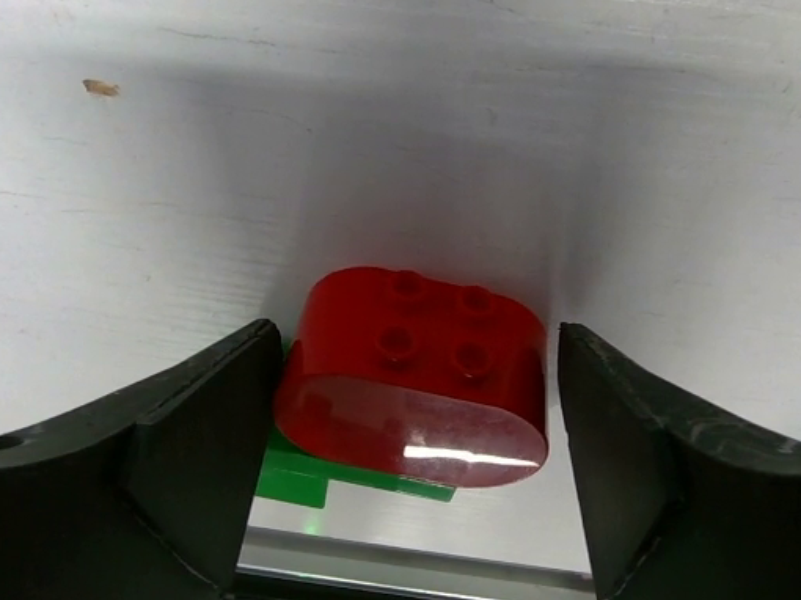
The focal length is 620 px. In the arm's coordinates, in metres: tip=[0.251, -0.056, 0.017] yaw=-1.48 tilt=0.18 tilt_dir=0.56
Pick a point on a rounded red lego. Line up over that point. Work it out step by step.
Rounded red lego: at (413, 377)
Spot straight below the gripper: (417, 335)
Error right in the image ≈ 0.002 m
Error up in the image ≈ 0.010 m (measured parallel to the ground, though from here the point appears below the landing spot)
Image right, in the arm's axes = (cos(yaw), sin(yaw)) = (cos(-1.48), sin(-1.48)) = (0.091, -0.996)
Image up, in the arm's axes = (-sin(yaw), cos(yaw)) = (0.996, 0.091)
Move = error right × image right + error up × image up = 0.002 × (0.091, -0.996) + 0.010 × (0.996, 0.091) = (0.010, -0.001) m
New position = tip + move = (0.251, -0.056) + (0.010, -0.001) = (0.261, -0.057) m
Distance to move = √(0.010² + (-0.001)²) = 0.010 m
Already lined up (within 0.02 m)? 0.010 < 0.02, so yes
